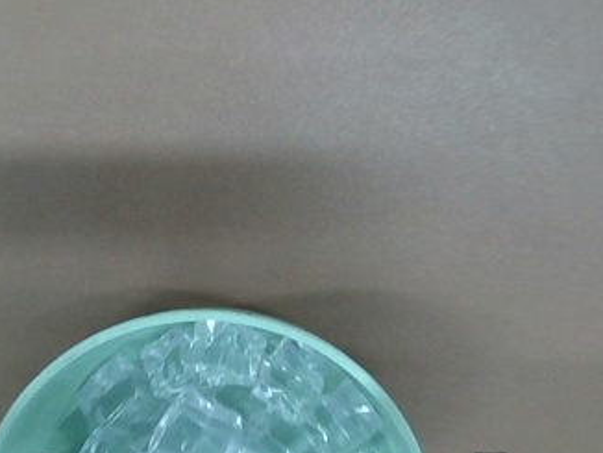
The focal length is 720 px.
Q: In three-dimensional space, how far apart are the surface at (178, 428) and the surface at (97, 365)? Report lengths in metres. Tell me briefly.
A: roughly 0.035 m
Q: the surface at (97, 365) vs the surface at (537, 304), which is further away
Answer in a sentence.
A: The surface at (537, 304), it's more distant.
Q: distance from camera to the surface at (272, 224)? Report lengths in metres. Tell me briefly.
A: About 0.253 m from the camera.
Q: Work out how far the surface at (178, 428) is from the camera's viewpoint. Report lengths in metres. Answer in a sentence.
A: That's 0.230 m.
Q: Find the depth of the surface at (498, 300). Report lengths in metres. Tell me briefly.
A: Around 0.256 m.
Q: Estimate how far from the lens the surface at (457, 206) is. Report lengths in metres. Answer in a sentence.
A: It's about 0.252 m away.
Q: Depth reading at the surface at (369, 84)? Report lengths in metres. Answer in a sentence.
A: Its depth is about 0.247 m.
